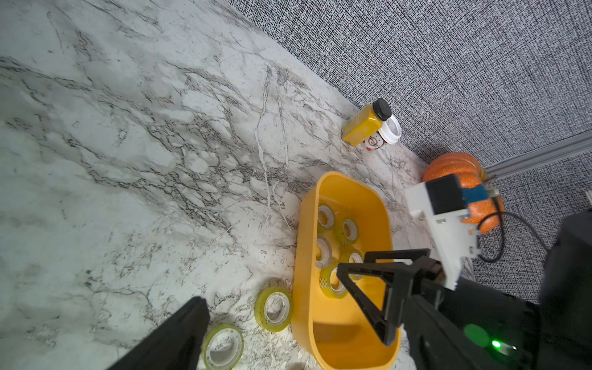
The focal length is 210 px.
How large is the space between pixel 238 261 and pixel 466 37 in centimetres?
58.9

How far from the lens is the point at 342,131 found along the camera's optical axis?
18.34 inches

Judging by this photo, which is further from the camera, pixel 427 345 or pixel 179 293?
pixel 179 293

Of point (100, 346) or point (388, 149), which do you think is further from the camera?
point (388, 149)

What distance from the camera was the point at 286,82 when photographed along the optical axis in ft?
1.380

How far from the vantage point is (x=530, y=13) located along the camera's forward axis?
1.264ft

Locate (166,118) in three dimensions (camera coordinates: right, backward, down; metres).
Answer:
(-0.175, -0.267, -0.085)

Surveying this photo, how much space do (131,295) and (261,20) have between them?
0.502 metres

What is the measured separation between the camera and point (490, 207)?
491mm

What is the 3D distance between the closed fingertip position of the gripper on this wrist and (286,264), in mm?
208

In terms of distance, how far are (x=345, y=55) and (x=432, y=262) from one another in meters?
0.459

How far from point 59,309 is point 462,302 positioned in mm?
328

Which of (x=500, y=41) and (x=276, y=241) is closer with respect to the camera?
(x=276, y=241)

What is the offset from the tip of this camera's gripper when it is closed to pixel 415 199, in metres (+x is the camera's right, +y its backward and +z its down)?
(0.103, -0.094, -0.041)

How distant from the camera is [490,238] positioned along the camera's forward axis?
65.7cm

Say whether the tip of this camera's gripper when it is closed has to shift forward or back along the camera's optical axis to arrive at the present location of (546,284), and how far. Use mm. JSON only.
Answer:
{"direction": "forward", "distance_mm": 36}

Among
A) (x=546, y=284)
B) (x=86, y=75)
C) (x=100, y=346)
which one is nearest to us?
(x=546, y=284)

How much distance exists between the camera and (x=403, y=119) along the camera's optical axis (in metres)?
0.600

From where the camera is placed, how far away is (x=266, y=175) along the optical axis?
325mm

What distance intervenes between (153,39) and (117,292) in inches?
12.01

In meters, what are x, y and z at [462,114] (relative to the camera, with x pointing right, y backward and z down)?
(0.440, -0.569, -0.190)

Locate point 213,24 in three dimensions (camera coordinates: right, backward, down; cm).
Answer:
(-15.6, -36.2, -26.9)

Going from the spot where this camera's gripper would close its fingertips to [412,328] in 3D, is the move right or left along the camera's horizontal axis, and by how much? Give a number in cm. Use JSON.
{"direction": "right", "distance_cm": 4.6}

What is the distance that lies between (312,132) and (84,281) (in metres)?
0.363

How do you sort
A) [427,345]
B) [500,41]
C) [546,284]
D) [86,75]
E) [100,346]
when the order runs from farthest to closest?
[500,41]
[86,75]
[100,346]
[546,284]
[427,345]

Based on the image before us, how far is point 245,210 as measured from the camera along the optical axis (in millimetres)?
288

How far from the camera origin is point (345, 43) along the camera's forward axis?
1.520 feet
